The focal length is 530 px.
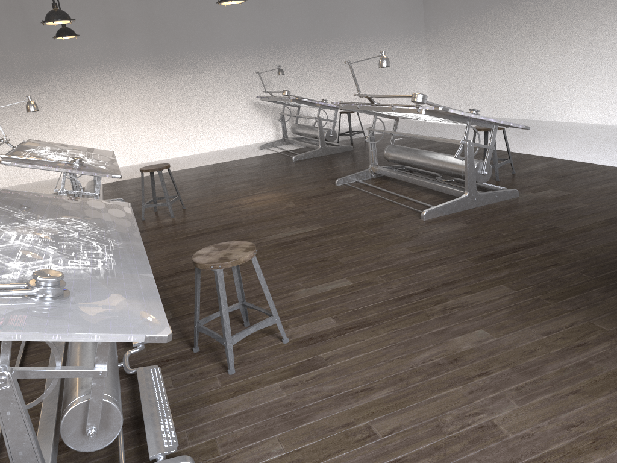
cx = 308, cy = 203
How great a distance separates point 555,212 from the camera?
4155 millimetres

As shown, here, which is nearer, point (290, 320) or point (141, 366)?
point (141, 366)

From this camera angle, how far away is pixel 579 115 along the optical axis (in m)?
7.98

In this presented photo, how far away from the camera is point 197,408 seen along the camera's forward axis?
2.27 meters

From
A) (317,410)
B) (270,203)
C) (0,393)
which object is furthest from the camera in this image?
(270,203)

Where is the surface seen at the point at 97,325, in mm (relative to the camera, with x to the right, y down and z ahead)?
(-614, 355, 1552)

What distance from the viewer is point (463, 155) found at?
22.1 ft

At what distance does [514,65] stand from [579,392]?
7959mm

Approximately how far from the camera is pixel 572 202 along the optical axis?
14.3 feet

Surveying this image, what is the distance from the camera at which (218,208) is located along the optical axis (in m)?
5.60

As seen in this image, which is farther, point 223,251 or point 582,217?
point 582,217

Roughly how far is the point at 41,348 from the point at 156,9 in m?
7.55

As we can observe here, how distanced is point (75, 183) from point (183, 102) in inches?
152

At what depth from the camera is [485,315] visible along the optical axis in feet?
8.95

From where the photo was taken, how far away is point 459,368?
7.59ft

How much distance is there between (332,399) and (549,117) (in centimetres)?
766

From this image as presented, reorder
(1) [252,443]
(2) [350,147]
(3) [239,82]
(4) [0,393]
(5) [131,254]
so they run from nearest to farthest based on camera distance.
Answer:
1. (4) [0,393]
2. (1) [252,443]
3. (5) [131,254]
4. (2) [350,147]
5. (3) [239,82]

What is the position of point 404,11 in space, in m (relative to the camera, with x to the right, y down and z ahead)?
(1.96, -3.93, 10.89)

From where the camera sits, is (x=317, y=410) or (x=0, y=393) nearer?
(x=0, y=393)

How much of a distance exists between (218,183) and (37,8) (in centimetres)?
457

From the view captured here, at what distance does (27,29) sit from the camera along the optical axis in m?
8.55

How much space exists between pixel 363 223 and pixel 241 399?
2.41 m

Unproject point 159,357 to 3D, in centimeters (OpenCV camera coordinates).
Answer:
(-76, 79, 272)
